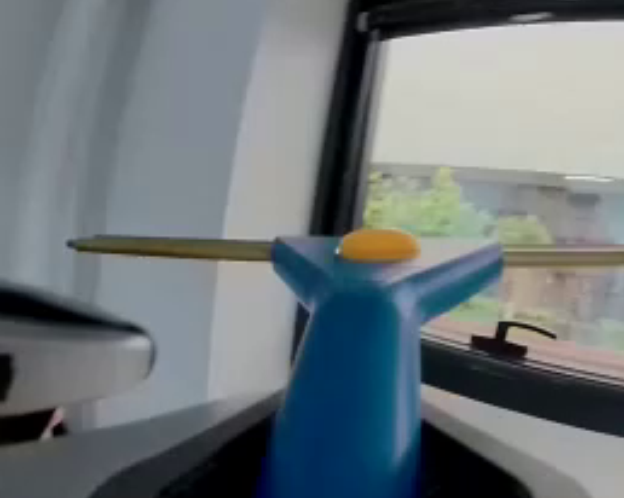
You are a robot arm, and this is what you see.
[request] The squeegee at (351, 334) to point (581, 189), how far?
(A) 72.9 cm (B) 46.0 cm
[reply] (A)
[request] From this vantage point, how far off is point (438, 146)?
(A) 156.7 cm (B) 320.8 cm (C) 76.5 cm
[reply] (C)
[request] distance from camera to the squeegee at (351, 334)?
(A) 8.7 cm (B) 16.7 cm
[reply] (A)
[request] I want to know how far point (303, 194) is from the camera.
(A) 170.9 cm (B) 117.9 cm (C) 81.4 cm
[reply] (C)
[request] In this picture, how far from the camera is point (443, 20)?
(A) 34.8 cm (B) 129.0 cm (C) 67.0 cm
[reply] (C)
